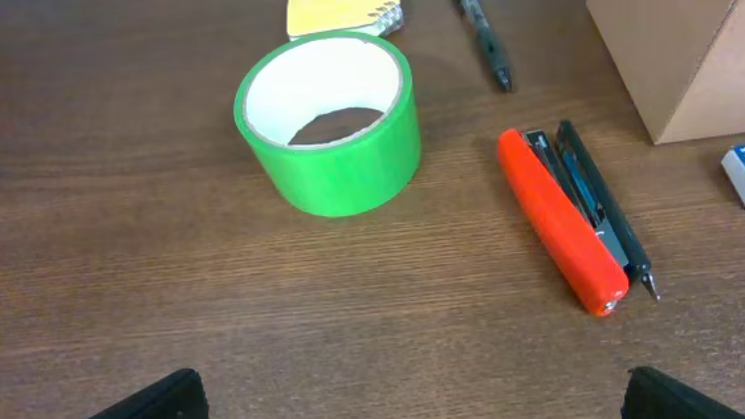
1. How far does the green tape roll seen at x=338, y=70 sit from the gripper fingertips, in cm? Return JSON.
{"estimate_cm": 20.5}
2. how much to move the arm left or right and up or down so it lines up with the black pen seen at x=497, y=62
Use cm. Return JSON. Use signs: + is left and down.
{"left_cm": -4.8, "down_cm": -5.3}
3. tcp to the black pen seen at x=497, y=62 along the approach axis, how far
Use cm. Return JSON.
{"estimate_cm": 22.2}
